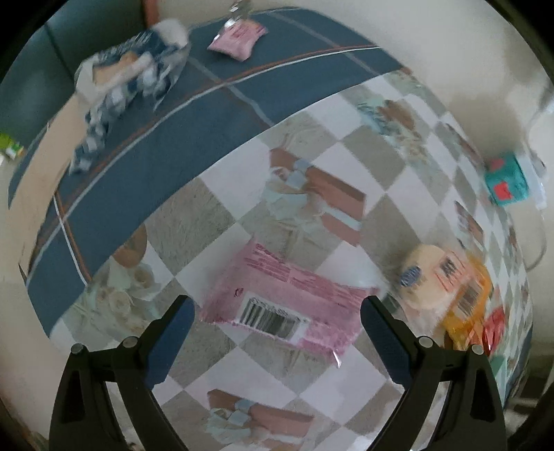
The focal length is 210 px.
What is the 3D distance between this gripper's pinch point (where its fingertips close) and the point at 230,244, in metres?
0.05

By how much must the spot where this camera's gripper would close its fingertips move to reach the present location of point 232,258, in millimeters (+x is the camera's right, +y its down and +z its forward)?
(-31, -21, 17)

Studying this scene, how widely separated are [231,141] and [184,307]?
0.443 ft

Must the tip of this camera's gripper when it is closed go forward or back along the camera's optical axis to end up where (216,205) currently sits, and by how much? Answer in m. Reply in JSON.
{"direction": "forward", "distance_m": 0.022}

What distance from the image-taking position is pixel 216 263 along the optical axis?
0.14 metres

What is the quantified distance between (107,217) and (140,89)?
110 mm

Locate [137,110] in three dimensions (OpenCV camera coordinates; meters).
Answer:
(-0.143, -0.132, 0.155)

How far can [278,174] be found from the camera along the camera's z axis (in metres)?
0.17

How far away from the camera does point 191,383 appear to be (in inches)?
4.89

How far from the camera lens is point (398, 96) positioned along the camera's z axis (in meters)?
0.22

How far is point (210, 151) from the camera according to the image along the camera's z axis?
15.9 cm

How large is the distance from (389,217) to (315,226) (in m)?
0.08

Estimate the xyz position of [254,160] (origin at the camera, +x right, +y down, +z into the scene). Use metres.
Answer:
(-0.018, -0.063, 0.164)

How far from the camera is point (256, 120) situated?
0.17m

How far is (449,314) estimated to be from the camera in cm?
14.1

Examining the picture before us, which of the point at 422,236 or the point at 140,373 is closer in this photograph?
the point at 140,373

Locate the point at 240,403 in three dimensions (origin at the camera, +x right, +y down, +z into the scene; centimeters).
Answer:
(-2.8, 12.7, 12.7)

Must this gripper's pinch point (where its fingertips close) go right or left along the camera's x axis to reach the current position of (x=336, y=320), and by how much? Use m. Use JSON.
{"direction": "right", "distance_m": 0.036}

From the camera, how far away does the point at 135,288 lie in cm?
13.1

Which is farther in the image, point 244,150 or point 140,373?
point 244,150

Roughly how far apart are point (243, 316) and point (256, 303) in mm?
11

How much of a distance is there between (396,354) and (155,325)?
101 millimetres

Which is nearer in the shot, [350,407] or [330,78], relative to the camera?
[350,407]

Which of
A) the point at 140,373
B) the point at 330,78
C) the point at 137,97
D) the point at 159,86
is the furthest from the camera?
the point at 330,78

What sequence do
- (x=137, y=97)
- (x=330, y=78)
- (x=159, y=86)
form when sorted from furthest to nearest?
(x=330, y=78)
(x=137, y=97)
(x=159, y=86)

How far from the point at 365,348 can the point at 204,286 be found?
5.48 inches

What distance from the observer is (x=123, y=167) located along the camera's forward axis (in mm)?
144
